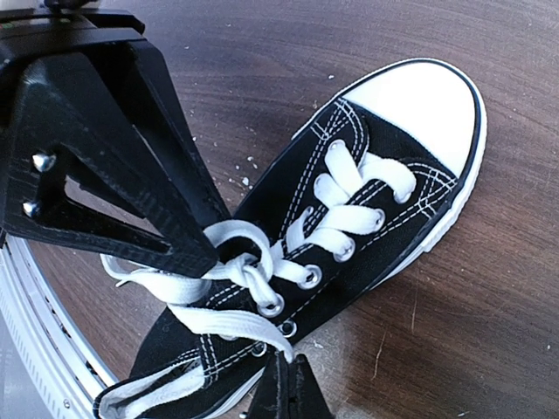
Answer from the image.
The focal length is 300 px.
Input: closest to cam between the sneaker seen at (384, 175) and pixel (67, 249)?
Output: The sneaker seen at (384, 175).
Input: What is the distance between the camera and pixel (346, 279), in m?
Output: 0.117 m.
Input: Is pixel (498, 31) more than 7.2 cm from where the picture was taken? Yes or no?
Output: Yes.
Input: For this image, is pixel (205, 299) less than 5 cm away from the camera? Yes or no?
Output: No.
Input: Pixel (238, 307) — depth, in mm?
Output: 98 mm.
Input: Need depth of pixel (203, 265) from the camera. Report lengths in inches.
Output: 3.6 in.
